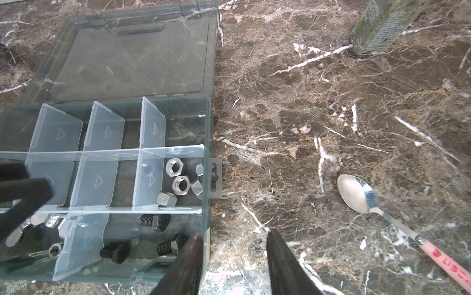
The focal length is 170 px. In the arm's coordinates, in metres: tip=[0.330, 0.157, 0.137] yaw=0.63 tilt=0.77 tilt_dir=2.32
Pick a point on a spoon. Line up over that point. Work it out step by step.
Spoon: at (357, 194)
Spot straight below the gripper: (245, 217)
Gap right in the image ≈ 0.134 m
Gap up in the image ≈ 0.025 m
Image right, in the arm's axes = (cos(yaw), sin(yaw)) = (cos(0.63), sin(0.63)) = (0.808, 0.589)
Image up, in the arm's axes = (-sin(yaw), cos(yaw)) = (-0.589, 0.808)
Move = gap right · image right + gap up · image up = 0.134 · (0.808, 0.589) + 0.025 · (-0.589, 0.808) = (0.094, 0.099) m
Goal = tip + move = (0.330, 0.157) + (0.094, 0.099) = (0.424, 0.256) m
Length of the move = √(0.094² + 0.099²) = 0.137 m
Already lined up (within 0.02 m)? 0.137 ≥ 0.02, so no
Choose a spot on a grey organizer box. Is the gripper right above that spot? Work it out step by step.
Grey organizer box: at (111, 112)
Spot straight below the gripper: (245, 217)
Gap right in the image ≈ -0.186 m
Gap up in the image ≈ 0.135 m
Image right, in the arm's axes = (cos(yaw), sin(yaw)) = (cos(0.63), sin(0.63)) = (0.808, 0.589)
Image up, in the arm's axes = (-sin(yaw), cos(yaw)) = (-0.589, 0.808)
Move = gap right · image right + gap up · image up = -0.186 · (0.808, 0.589) + 0.135 · (-0.589, 0.808) = (-0.230, 0.000) m
Goal = tip + move = (0.330, 0.157) + (-0.230, 0.000) = (0.100, 0.157) m
Length of the move = √((-0.230)² + 0.000²) = 0.230 m
Lined up (within 0.02 m)? 0.230 ≥ 0.02, so no
